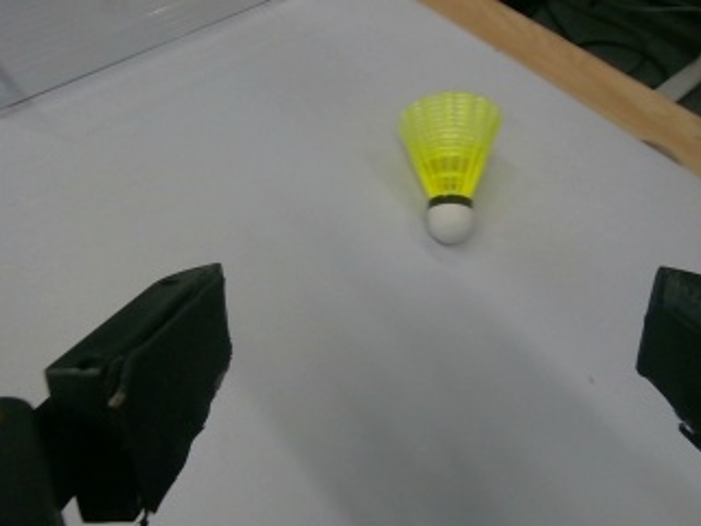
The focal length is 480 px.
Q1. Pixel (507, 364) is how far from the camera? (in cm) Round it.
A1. Approx. 24 centimetres.

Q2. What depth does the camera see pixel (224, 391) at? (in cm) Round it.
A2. Approx. 23 centimetres.

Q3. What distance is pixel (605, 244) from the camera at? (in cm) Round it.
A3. Approx. 29 centimetres.

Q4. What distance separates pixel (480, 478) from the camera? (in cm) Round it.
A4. Approx. 21 centimetres.

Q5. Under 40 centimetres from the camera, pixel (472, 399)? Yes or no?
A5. Yes.

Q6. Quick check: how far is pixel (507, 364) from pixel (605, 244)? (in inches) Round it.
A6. Approx. 4 inches.

